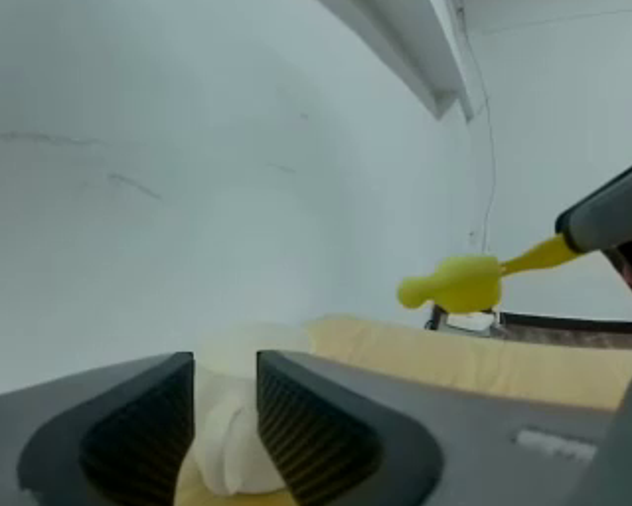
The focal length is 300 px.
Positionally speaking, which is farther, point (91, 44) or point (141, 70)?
point (141, 70)

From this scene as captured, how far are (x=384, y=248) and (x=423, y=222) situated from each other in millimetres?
458

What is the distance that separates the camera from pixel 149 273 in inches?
9.81

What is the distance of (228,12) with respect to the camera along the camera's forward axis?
11.41 inches

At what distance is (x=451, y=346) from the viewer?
1.265 feet

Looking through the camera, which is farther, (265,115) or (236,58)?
(265,115)

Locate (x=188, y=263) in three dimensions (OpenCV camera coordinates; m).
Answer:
(-0.128, 0.014, 0.288)

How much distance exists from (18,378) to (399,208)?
2.969 feet

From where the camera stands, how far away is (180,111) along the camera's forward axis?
0.256 metres

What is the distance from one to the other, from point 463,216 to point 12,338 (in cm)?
215.3

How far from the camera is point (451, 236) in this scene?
1767mm

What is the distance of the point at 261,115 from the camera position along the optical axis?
0.362m

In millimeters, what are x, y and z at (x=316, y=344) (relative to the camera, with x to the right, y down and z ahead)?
(4, 116, 389)

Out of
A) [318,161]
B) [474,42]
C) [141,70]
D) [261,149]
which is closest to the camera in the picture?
[141,70]

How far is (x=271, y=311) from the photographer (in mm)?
416

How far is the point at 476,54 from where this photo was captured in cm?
181.8

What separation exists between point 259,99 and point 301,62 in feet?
0.466

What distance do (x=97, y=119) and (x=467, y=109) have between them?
2108 mm

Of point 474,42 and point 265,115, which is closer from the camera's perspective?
point 265,115

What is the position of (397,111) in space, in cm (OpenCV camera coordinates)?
(26.6, -41.4, 87.0)

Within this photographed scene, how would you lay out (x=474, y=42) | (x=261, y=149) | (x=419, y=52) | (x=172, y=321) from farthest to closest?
(x=474, y=42) > (x=419, y=52) > (x=261, y=149) > (x=172, y=321)

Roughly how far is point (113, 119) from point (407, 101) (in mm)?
1012

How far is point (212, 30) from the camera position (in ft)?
0.900
